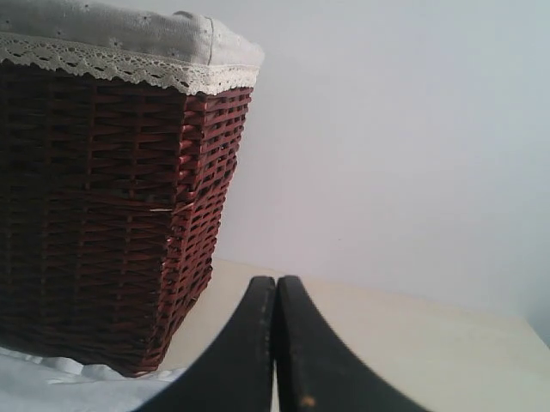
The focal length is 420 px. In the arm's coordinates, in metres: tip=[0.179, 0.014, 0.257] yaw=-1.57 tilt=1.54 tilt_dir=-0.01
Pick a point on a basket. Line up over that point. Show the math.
Basket: pixel (117, 166)
Going straight down, the gripper lands: below the image
Offset right in the image ≈ -0.125 m
Offset up in the image ≈ 0.260 m
Image right, in the arm's axes = (cos(yaw), sin(yaw)) = (cos(-1.57), sin(-1.57)) = (0.001, -1.000)
Image up, in the arm's axes = (-sin(yaw), cos(yaw)) = (1.000, 0.001)
Move = offset right × image right + offset up × image up = -0.125 × (0.001, -1.000) + 0.260 × (1.000, 0.001) = (0.260, 0.125) m
New position = tip + move = (0.179, 0.014) + (0.260, 0.125) = (0.439, 0.139) m
Length of the move = √(0.260² + 0.125²) = 0.288 m
Lined up before the move (within 0.02 m)? 0.288 ≥ 0.02, so no
